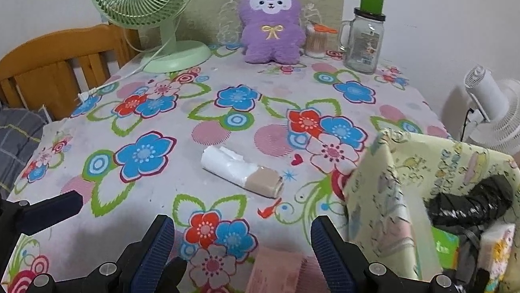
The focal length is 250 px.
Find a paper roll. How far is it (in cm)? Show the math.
Location: (220, 161)
Edge pixels: (236, 184), (247, 161)
Span in the image = √((247 - 236)² + (184 - 161)²) = 25 px
Actual span ≈ 2.8 cm
Depth = focal length · actual span / span in the image = 250 · 2.8 / 25 = 28.0 cm
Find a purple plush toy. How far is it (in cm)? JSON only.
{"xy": [269, 8], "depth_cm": 45.4}
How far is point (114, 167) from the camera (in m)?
0.290
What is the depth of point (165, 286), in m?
0.108
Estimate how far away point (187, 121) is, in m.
0.355
